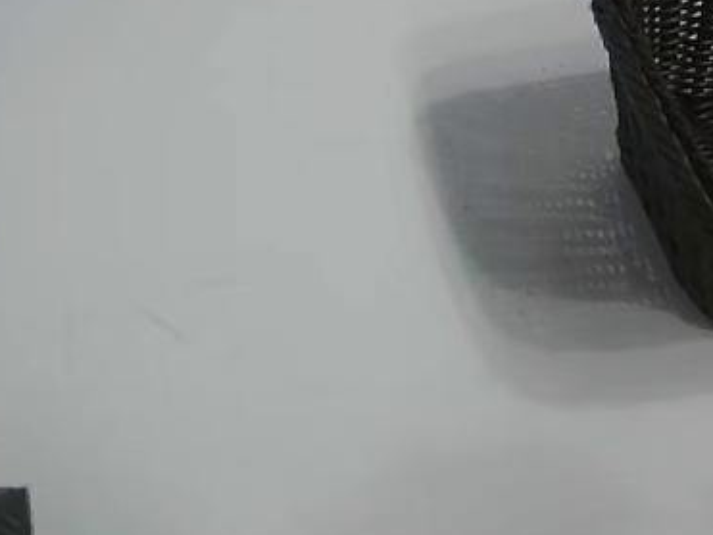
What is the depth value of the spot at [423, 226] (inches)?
About 20.4 in.
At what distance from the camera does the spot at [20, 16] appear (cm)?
About 65.0 cm.
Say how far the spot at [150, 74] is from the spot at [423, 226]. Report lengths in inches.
About 8.0 in.
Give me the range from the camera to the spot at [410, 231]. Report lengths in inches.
About 20.3 in.
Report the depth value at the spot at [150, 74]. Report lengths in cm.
About 60.7 cm.
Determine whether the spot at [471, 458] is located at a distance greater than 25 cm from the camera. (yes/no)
Yes.
